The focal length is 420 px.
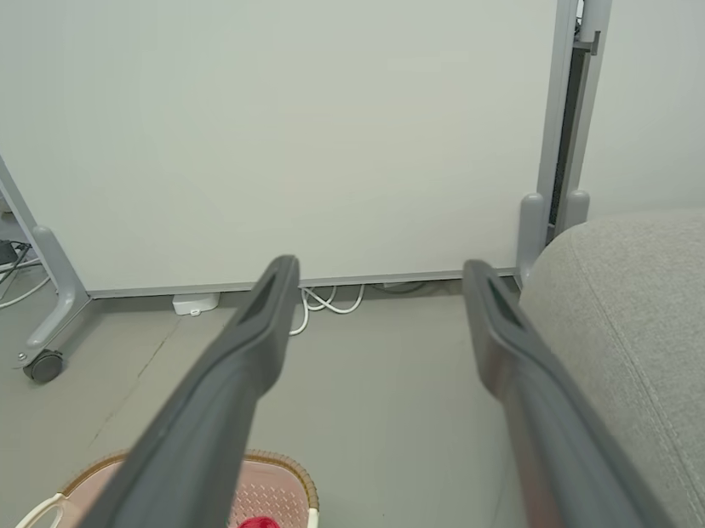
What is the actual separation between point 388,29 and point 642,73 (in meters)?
0.396

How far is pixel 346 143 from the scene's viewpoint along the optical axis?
69.9 cm

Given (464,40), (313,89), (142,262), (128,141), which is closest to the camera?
(464,40)

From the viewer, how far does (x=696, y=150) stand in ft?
2.107

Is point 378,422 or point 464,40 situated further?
point 378,422

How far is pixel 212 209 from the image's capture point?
798 mm

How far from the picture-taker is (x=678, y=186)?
2.242ft

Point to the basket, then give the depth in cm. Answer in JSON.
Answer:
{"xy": [277, 491], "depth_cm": 48.3}

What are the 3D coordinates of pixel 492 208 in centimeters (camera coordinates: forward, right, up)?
(74.5, 25.6, 10.2)

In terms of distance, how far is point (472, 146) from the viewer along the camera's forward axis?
68.2cm

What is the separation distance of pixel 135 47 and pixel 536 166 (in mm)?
673

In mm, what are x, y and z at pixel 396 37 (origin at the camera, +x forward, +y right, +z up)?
(600, 64, 337)

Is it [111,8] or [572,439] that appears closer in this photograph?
[572,439]

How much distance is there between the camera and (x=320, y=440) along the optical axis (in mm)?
656

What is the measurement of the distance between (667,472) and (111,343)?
3.185 feet

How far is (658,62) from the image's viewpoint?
1.886ft

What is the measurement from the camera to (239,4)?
0.595 meters

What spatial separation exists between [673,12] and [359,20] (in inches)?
17.90
